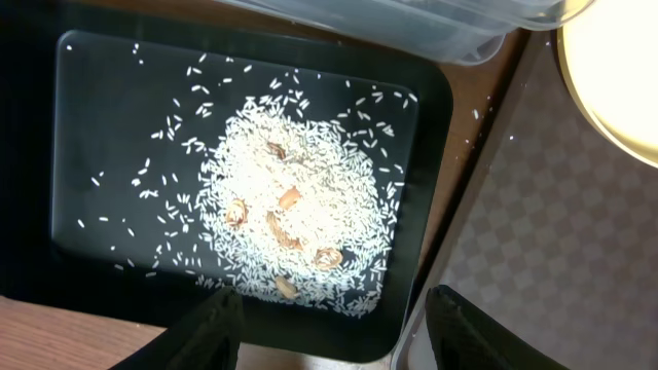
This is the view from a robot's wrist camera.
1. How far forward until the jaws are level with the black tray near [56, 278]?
~11.5cm
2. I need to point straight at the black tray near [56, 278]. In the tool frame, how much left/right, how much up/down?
20.0cm to the left, then 9.4cm down
